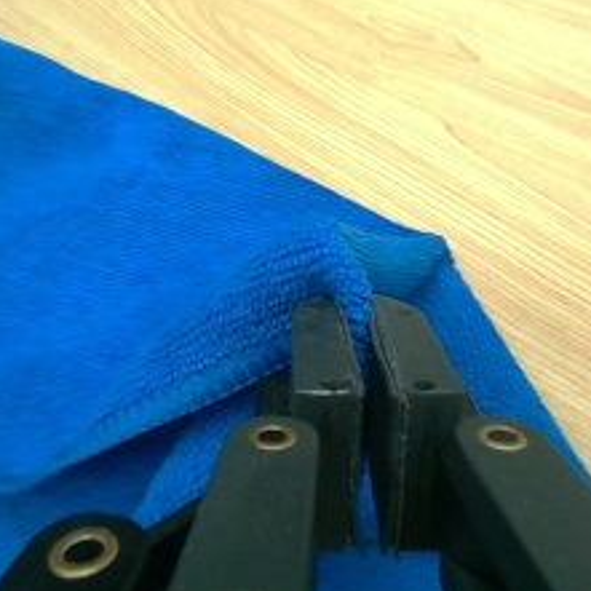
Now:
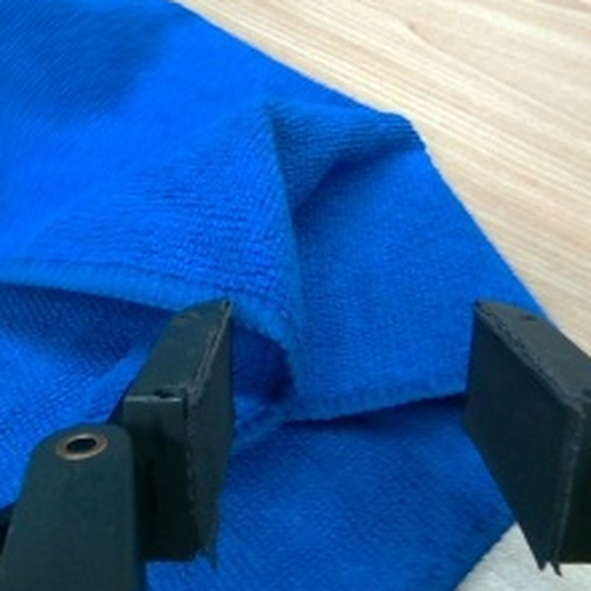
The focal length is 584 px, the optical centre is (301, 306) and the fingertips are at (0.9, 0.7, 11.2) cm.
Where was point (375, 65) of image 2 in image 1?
[411, 165]
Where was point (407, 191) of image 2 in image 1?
[439, 309]
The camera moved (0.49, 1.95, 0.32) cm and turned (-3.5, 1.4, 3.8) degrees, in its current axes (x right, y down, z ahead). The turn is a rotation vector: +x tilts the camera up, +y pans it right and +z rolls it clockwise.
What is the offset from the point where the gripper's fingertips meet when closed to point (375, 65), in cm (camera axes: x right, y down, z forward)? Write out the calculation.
In image 1: (411, 165)
Lens distortion: small
Corrected for the turn = (411, 165) rotated by (3.5, -1.4, -3.8) degrees = (387, 121)
Shift in y = 121 - 65 = 56 px
Pixels from centre = 121 - 306 = -185 px
Depth = (focal length · move down - pixels from centre · move ahead) / shift = (584 · 1.95 - (-185) · 0.32) / 56 = (1138.8 - (-59.2)) / 56 = 1198 / 56 = 21.4 cm
Right of the camera = (x - centre x) · depth / focal length = (375 - 301) · 21.4 / 584 = 2.7 cm
Down from the camera = (y - centre y) · depth / focal length = (65 - 306) · 21.4 / 584 = -8.8 cm
Offset = (right, down, depth) - fingertips = (2.7, -8.8, 21.4) - (0.9, 0.7, 11.2) = (1.8, -9.5, 10.2) cm
Is that point where the fingertips would close? no
